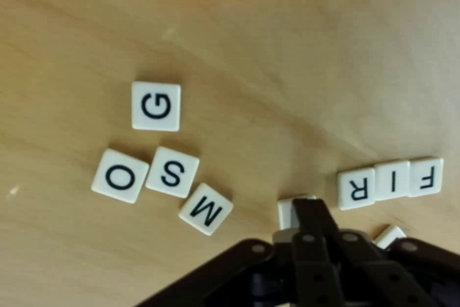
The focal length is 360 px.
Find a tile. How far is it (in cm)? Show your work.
Pixel: (155, 96)
Opposite edges: (131, 105), (179, 107)
Size in the image = √((179 − 131)² + (107 − 105)²) = 48 px
Real size ≈ 1.9 cm
Depth = focal length × real size ÷ size in the image = 360 × 1.9 ÷ 48 = 14.2 cm
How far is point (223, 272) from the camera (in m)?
0.107
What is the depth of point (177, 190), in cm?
15.5
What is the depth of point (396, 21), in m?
0.159
